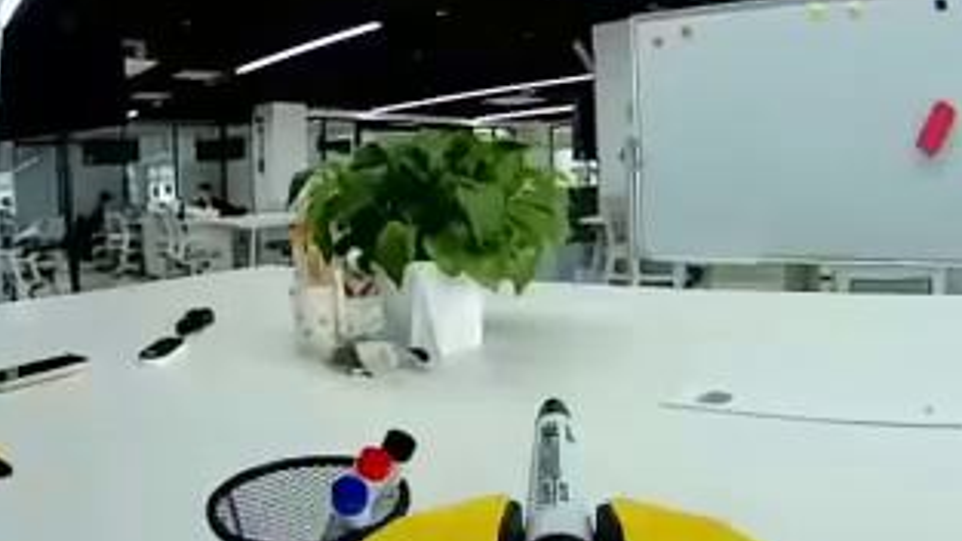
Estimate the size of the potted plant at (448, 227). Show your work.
Real span ≈ 25.3 cm
Opposite edges: (366, 145), (503, 282)
Span in pixels = √((503 − 366)² + (282 − 145)²) = 194 px
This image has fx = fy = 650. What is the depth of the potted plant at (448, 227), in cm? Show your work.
Depth = focal length × real span ÷ span in pixels = 650 × 25.3 ÷ 194 = 84.8 cm
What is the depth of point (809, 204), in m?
1.334
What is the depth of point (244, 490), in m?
0.259
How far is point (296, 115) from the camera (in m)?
5.620
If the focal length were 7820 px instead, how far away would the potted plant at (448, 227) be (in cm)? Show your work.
Depth = focal length × real span ÷ span in pixels = 7820 × 25.3 ÷ 194 = 1019.8 cm
